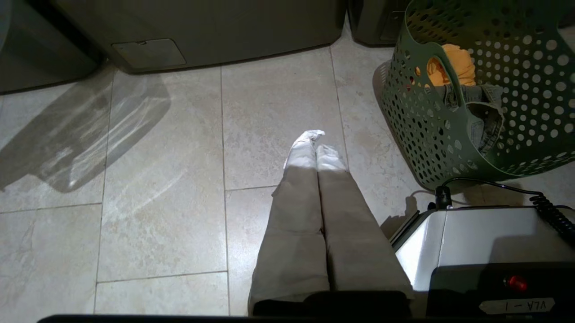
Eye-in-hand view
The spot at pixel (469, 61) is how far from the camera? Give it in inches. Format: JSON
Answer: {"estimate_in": 28.3}
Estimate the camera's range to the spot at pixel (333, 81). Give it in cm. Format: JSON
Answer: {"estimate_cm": 86.0}
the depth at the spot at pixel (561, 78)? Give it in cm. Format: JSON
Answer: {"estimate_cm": 55.2}
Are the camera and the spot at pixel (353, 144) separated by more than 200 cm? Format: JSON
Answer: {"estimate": false}
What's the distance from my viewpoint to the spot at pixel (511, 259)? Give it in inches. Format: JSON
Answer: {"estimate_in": 18.5}
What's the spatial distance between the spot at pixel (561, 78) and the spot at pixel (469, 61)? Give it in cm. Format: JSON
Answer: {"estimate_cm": 20.3}
